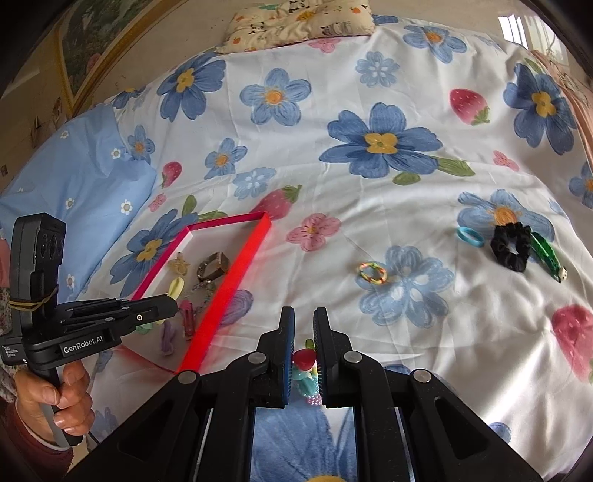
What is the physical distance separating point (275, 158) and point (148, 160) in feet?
1.79

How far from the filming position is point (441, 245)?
243 millimetres

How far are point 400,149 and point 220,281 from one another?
0.45 meters

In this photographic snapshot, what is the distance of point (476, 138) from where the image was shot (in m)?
0.38

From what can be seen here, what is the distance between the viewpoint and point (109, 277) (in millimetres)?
444

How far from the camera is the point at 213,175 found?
590mm

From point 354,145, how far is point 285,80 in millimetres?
250

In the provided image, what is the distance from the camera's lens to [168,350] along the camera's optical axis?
24.1cm

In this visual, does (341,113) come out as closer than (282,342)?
No

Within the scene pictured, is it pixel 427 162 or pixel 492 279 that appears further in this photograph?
pixel 427 162

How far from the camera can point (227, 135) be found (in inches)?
22.28

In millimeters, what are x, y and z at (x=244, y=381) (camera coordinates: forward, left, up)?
(61, 17, -39)

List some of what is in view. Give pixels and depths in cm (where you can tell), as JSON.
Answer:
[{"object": "bed", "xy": [370, 207], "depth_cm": 33.0}, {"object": "black scrunchie", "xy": [511, 246]}, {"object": "blue tie", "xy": [470, 236]}, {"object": "green clip", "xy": [547, 255]}, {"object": "blue pillow", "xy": [66, 185]}, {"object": "patterned pillow", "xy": [296, 22]}]

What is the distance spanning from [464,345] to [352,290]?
134 millimetres

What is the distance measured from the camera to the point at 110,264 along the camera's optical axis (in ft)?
1.60

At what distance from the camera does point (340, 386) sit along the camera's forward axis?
0.211ft

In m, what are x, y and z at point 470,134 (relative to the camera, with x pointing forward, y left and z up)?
(0.386, -0.417, 0.294)

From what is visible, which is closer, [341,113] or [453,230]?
[453,230]
